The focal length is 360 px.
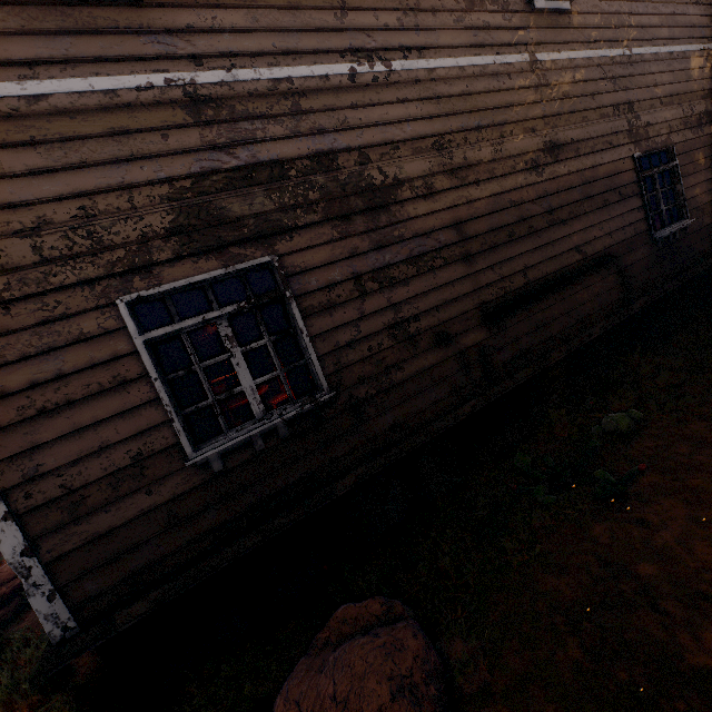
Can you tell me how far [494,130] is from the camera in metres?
4.76

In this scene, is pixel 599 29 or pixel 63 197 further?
pixel 599 29

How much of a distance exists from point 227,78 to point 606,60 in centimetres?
630

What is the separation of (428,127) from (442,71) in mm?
773

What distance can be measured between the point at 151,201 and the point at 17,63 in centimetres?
124

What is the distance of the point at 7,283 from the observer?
104 inches

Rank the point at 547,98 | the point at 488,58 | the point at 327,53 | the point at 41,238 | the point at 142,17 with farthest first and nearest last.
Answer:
1. the point at 547,98
2. the point at 488,58
3. the point at 327,53
4. the point at 142,17
5. the point at 41,238

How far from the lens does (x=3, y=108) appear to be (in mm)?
2633

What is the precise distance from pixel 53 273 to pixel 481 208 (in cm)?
457

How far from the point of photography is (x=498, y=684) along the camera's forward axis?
234 cm

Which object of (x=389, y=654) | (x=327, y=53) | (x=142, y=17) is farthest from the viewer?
(x=327, y=53)

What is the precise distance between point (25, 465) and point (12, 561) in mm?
688

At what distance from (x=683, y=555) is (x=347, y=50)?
220 inches

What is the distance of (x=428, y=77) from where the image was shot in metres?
4.29

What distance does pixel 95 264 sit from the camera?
2861mm

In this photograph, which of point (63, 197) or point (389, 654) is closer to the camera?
point (389, 654)

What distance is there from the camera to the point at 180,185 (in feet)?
10.3

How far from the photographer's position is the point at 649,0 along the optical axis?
6.40 metres

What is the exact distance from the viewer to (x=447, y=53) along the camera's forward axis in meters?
4.43

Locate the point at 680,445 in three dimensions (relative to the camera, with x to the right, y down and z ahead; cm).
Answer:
(354, 98, 388)

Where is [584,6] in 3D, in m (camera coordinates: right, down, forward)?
(3.60, -5.52, 5.61)

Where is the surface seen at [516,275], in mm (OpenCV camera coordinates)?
(2212, -1110, 4898)

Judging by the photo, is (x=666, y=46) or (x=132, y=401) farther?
(x=666, y=46)
